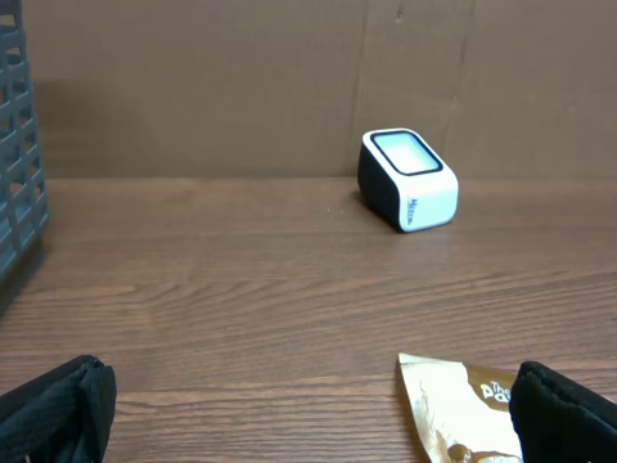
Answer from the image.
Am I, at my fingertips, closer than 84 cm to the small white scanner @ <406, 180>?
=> Yes
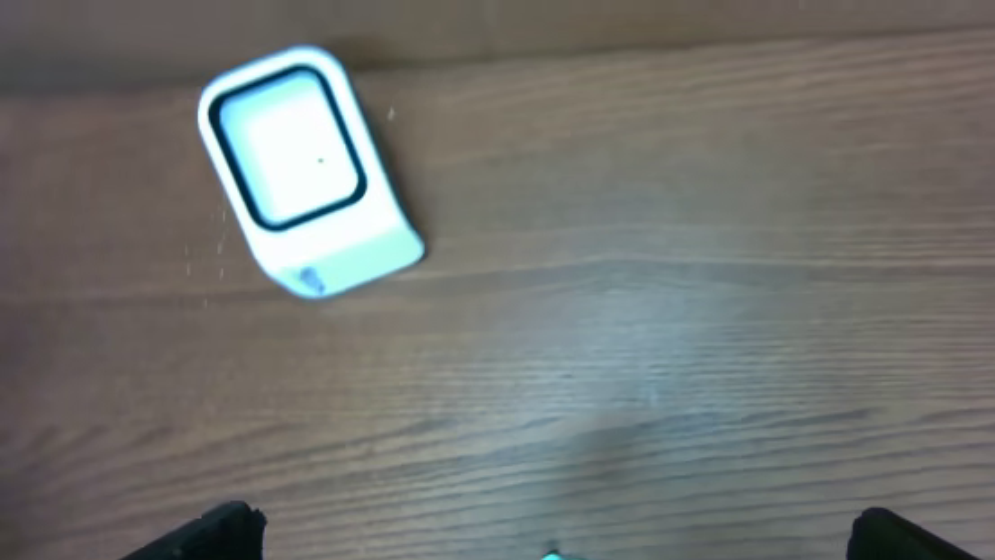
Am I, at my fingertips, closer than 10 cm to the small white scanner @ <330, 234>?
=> No
